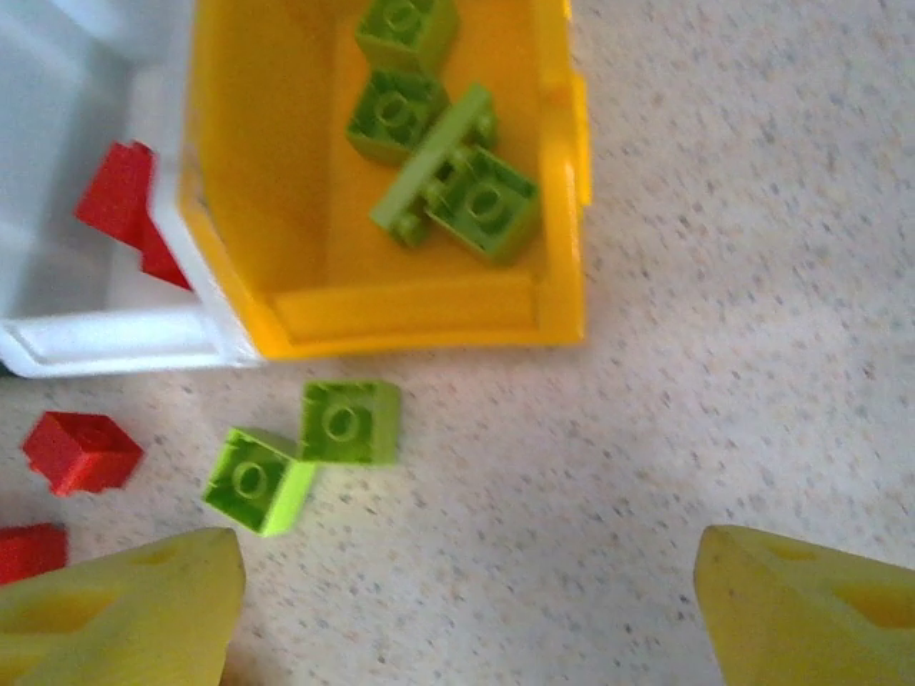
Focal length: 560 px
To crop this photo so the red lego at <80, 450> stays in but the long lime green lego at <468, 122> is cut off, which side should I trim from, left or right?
right
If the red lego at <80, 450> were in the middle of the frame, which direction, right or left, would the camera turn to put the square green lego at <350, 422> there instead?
right
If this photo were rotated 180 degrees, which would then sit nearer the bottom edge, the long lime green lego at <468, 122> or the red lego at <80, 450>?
the long lime green lego
